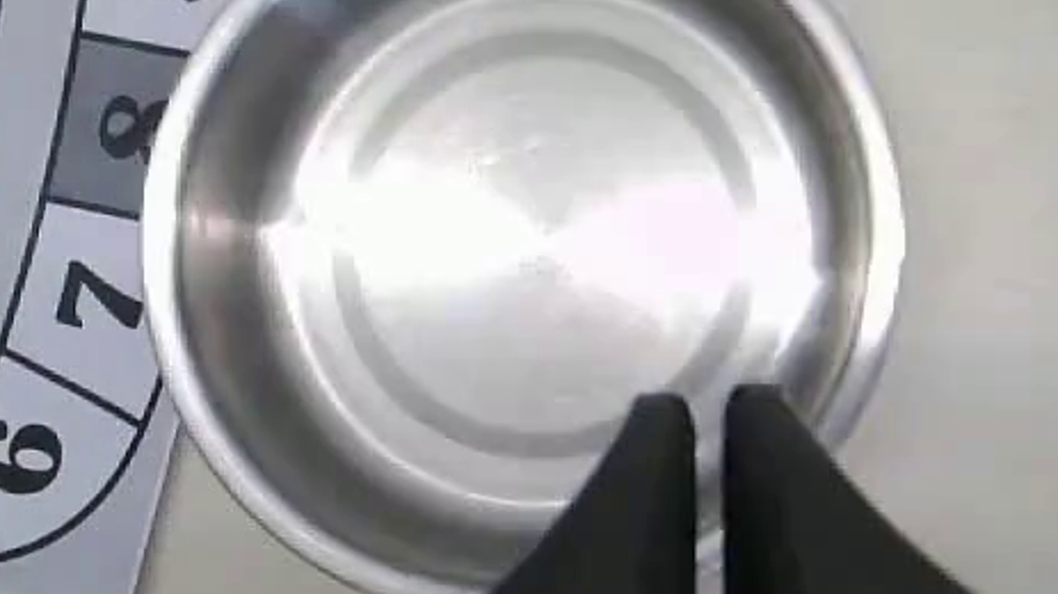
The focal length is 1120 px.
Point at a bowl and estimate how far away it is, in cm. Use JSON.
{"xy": [524, 154], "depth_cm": 30.6}
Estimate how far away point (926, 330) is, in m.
0.30
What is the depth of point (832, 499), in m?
0.09
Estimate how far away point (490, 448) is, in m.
0.30
